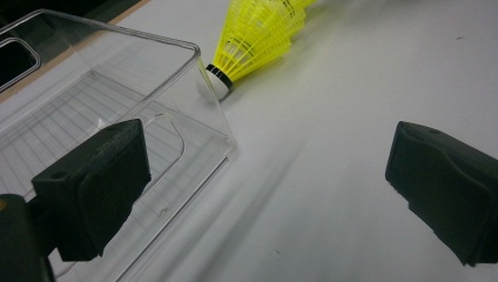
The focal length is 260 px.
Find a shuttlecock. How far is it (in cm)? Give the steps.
Location: (263, 21)
Endpoints: (221, 34), (280, 54)
Size in the image = √((280 - 221)² + (54 - 34)²) = 62 px
Physical size ≈ 5.2 cm
Distance = focal length × physical size / size in the image = 260 × 5.2 / 62 = 21.8 cm
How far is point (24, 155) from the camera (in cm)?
23.9
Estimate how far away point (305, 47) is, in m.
0.24
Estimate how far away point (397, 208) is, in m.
0.13
